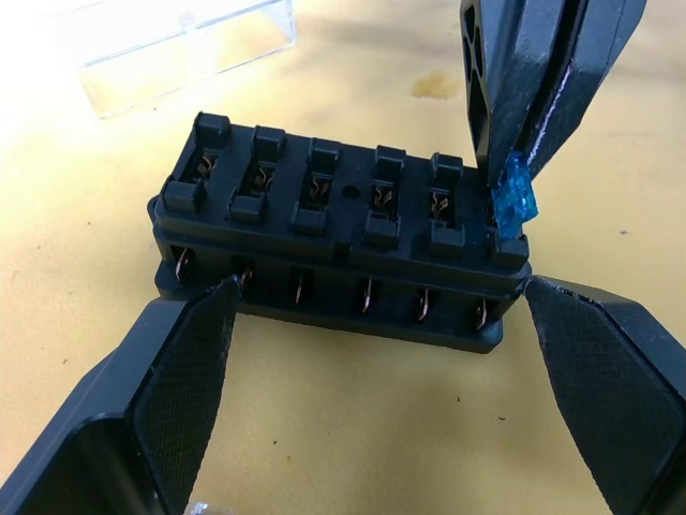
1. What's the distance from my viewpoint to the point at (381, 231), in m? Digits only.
0.100
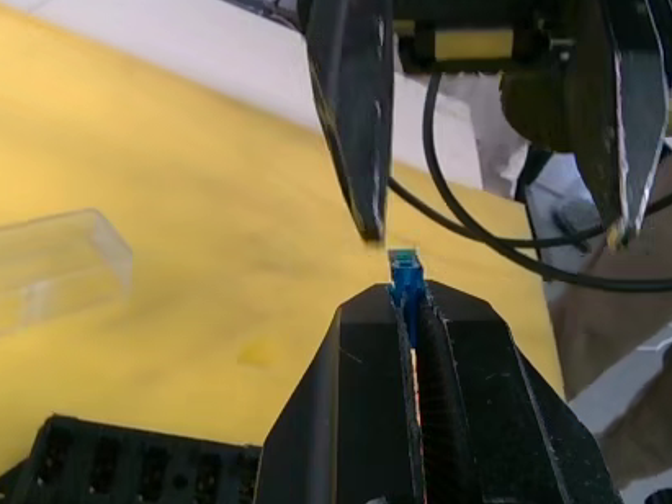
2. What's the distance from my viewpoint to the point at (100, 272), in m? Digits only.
0.289
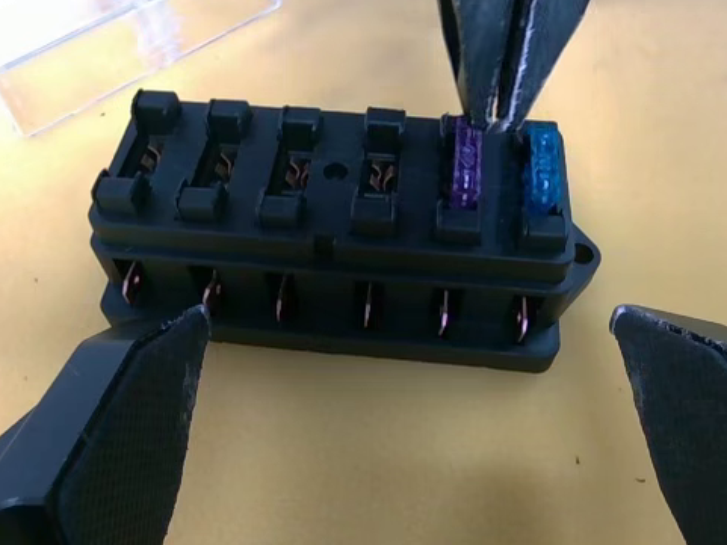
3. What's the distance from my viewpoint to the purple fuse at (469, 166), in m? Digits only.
0.115
